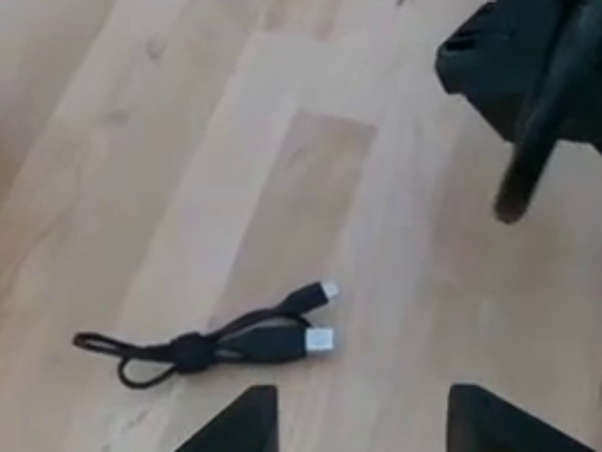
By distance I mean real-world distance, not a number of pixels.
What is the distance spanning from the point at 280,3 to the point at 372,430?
27.2 centimetres

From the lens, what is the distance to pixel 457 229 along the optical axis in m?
0.385

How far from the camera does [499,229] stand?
38.3cm

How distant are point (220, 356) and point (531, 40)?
195 mm

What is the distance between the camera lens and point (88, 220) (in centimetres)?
40.8

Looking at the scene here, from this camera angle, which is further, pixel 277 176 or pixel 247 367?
pixel 277 176

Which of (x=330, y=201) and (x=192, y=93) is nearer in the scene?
(x=330, y=201)

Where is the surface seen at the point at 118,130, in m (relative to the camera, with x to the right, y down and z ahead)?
(-0.106, -0.055, 0.436)

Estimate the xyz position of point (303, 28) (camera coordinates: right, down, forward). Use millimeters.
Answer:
(1, -119, 462)

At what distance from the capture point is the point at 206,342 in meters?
0.355

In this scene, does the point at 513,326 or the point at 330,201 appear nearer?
the point at 513,326

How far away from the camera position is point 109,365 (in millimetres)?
366

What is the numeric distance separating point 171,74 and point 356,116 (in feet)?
0.379

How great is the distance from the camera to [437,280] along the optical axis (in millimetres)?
372

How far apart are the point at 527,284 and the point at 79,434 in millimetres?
229

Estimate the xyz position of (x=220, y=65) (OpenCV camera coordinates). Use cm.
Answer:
(-4.9, -9.5, 45.3)

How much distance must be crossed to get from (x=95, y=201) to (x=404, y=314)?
7.12 inches

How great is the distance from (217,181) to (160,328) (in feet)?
0.294

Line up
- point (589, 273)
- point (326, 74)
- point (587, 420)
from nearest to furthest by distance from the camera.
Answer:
point (587, 420) → point (589, 273) → point (326, 74)

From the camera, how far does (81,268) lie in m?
0.394

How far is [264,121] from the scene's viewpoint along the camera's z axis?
43.1cm

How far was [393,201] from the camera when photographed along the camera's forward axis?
39.7 cm

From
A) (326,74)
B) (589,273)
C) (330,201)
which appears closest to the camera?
(589,273)
